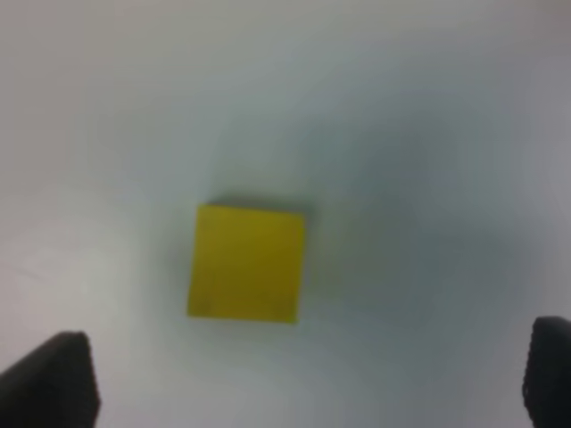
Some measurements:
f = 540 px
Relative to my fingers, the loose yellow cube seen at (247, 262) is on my left.
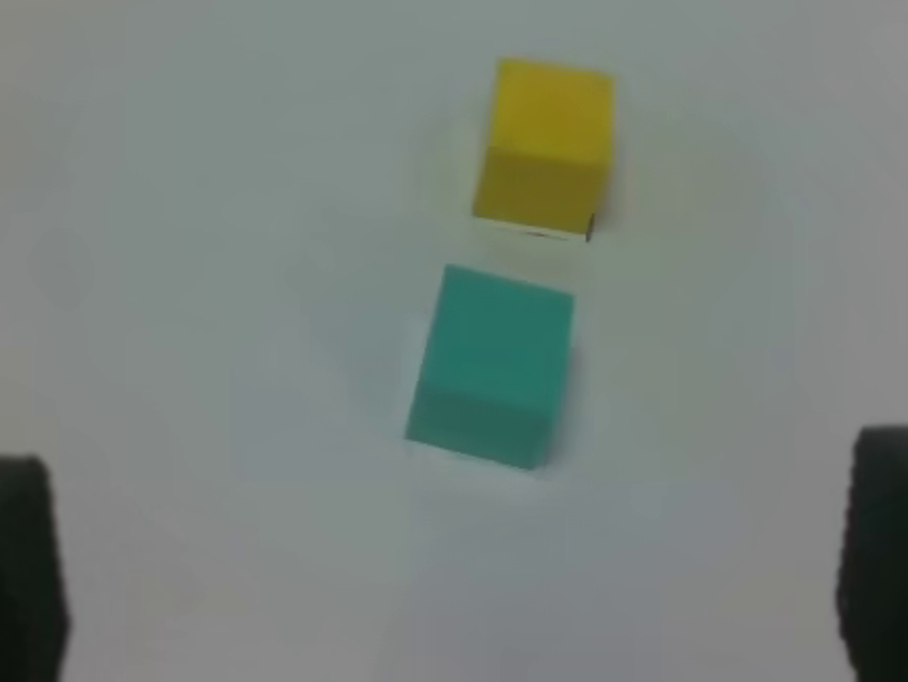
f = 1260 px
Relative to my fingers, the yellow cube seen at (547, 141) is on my right.
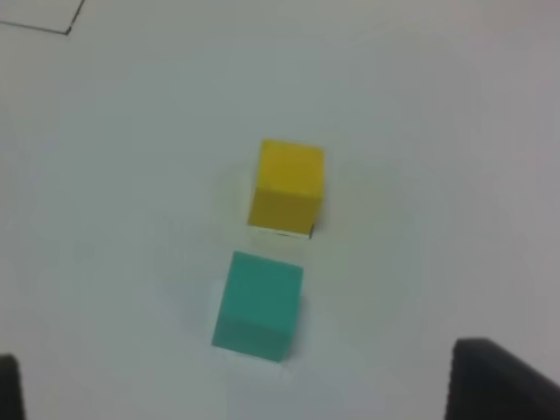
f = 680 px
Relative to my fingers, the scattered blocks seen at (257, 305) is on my right.
